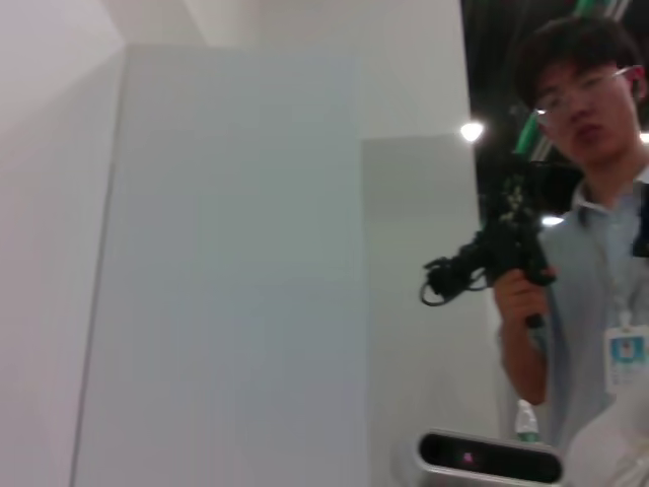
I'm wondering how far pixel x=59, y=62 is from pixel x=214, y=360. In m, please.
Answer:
0.439m
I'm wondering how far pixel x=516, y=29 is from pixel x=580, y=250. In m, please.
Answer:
3.425m
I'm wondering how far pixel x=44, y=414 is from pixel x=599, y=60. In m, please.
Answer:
0.974m
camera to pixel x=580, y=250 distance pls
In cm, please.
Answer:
110.1cm
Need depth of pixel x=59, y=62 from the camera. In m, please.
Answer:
0.806m
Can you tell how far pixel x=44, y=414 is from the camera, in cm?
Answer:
72.8cm
